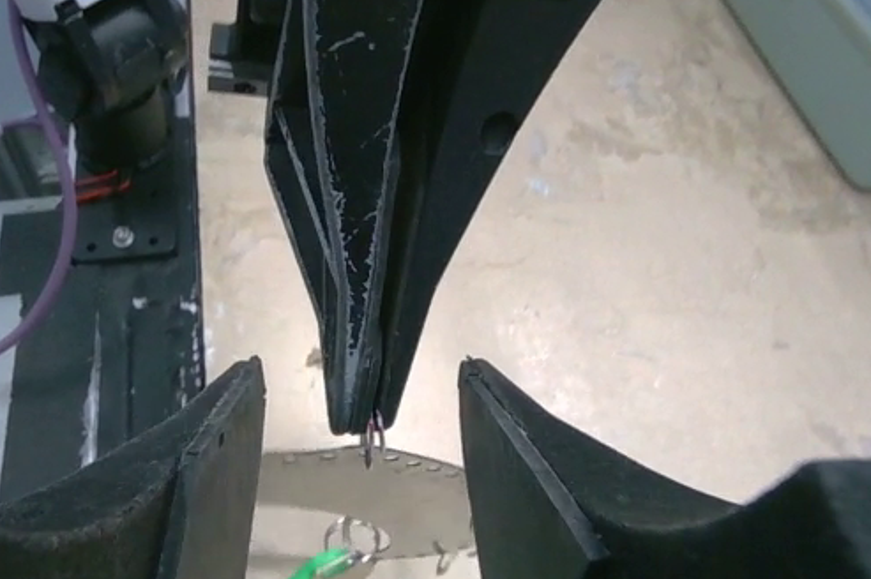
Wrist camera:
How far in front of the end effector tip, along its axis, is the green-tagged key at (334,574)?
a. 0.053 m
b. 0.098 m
a
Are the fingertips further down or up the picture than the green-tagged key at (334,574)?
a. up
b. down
a
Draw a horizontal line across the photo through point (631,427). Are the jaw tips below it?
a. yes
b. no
b
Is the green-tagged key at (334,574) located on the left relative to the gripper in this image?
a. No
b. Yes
b
